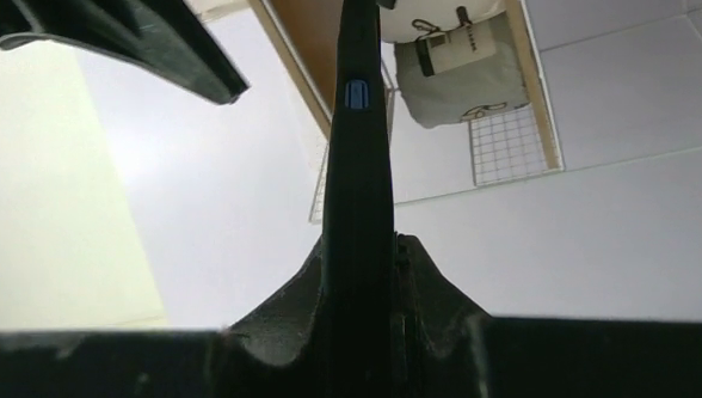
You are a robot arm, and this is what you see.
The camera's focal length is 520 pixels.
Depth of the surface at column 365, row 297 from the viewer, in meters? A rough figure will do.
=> 0.09 meters.
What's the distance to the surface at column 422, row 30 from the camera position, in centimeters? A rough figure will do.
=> 42 centimeters.
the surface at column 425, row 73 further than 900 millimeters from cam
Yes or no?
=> No.
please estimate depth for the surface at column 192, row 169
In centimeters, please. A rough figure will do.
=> 86 centimeters.
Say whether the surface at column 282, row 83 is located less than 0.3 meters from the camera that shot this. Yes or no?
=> No.
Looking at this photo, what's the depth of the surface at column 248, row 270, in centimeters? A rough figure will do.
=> 88 centimeters.
